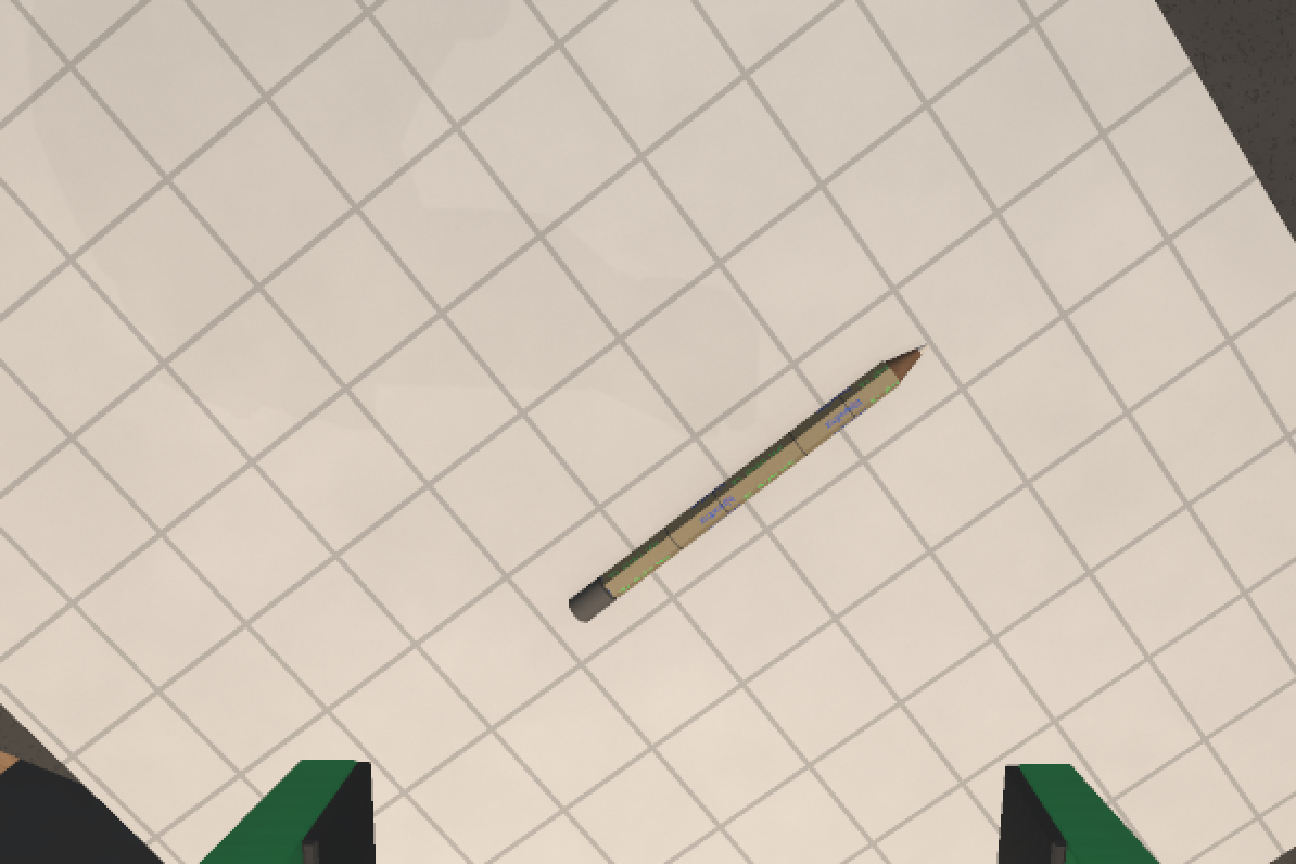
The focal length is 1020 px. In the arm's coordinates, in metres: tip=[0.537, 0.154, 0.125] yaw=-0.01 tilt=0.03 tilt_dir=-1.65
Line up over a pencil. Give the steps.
Pencil: pixel (743, 485)
Going straight down, the gripper lands at: (700, 478)
Error right in the image ≈ 0.014 m
Error up in the image ≈ 0.000 m
Image right, in the arm's axes = (cos(yaw), sin(yaw)) = (cos(-0.01), sin(-0.01)) = (1.000, -0.010)
Image up, in the arm's axes = (-sin(yaw), cos(yaw)) = (0.010, 1.000)
Move = error right * image right + error up * image up = 0.014 * (1.000, -0.010) + 0.000 * (0.010, 1.000) = (0.014, 0.000) m
New position = tip + move = (0.537, 0.154) + (0.014, 0.000) = (0.551, 0.154) m
Distance to move = sqrt(0.014^2 + 0.000^2) = 0.014 m
Lined up already (within 0.02 m)? 0.014 < 0.02, so yes
